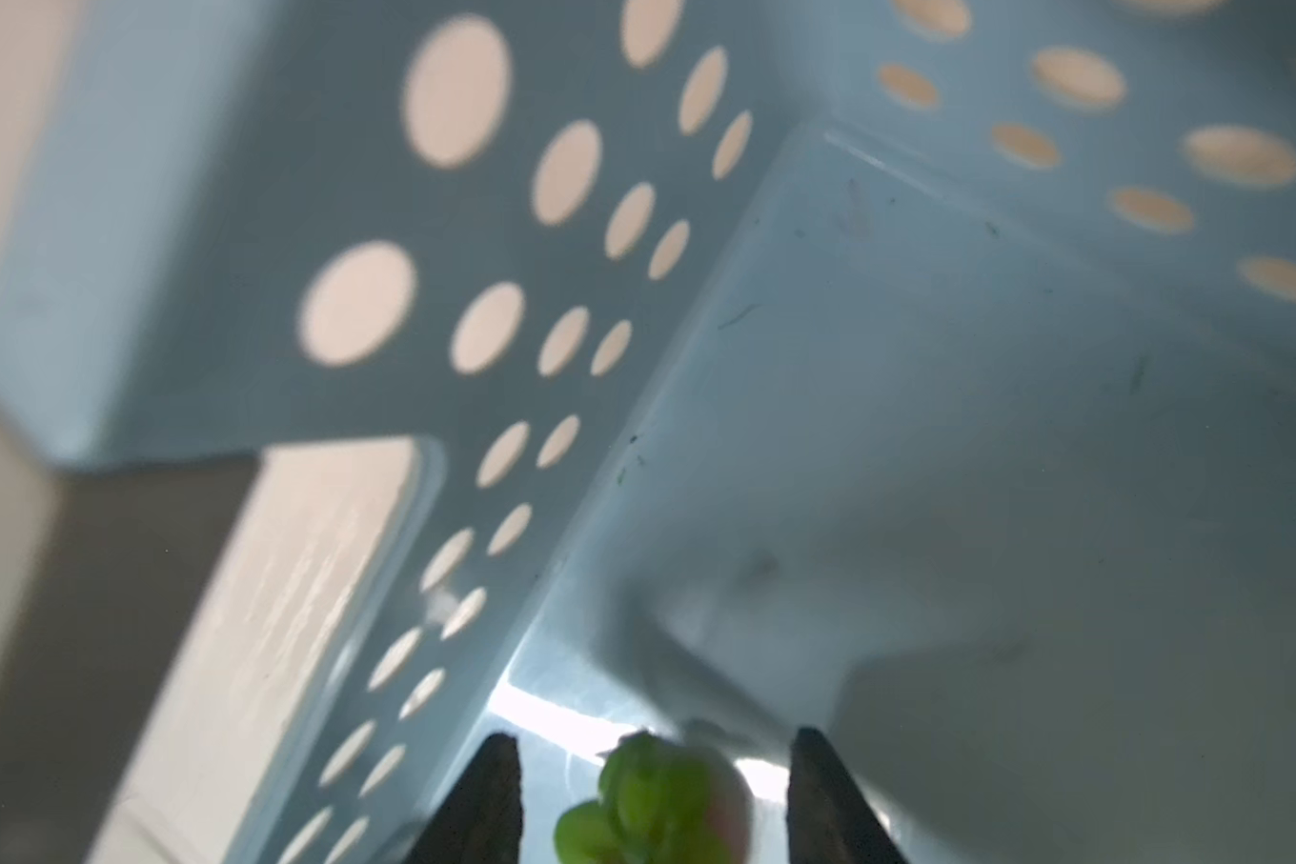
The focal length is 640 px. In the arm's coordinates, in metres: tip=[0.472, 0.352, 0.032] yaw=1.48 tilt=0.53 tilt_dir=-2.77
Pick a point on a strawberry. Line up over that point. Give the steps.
Strawberry: at (648, 844)
Spot straight below the gripper: (654, 736)
Offset right in the picture: about 0.000 m
Offset up in the picture: about -0.012 m
Picture right, in the arm's axes = (cos(yaw), sin(yaw)) = (cos(1.48), sin(1.48)) = (0.091, 0.996)
Picture up, in the arm's axes = (-sin(yaw), cos(yaw)) = (-0.996, 0.091)
Move = offset right * picture right + offset up * picture up = 0.000 * (0.091, 0.996) + (-0.012) * (-0.996, 0.091) = (0.012, -0.001) m
Target = tip + move = (0.472, 0.352) + (0.012, -0.001) = (0.484, 0.351) m
Length of the move = sqrt(0.012^2 + (-0.001)^2) = 0.012 m
Lined up before the move (within 0.02 m)? 0.012 < 0.02, so yes
